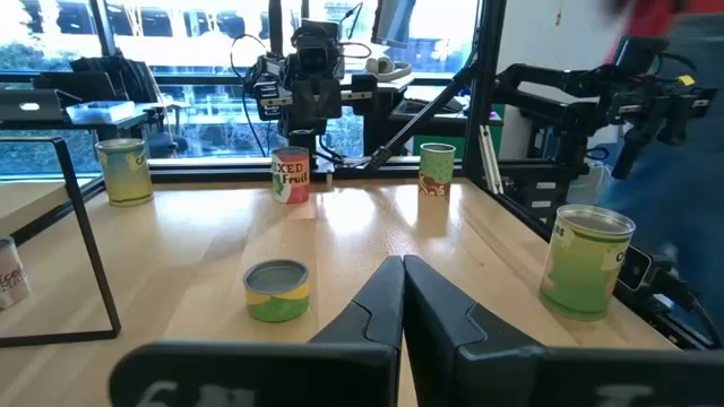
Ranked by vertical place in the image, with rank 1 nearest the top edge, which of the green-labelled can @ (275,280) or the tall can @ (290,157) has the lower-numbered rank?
the tall can
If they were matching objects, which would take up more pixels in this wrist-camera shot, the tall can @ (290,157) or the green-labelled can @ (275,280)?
the green-labelled can
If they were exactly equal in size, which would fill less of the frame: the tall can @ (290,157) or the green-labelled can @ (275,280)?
the tall can
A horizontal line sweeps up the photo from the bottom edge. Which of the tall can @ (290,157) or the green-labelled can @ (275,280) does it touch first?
the green-labelled can
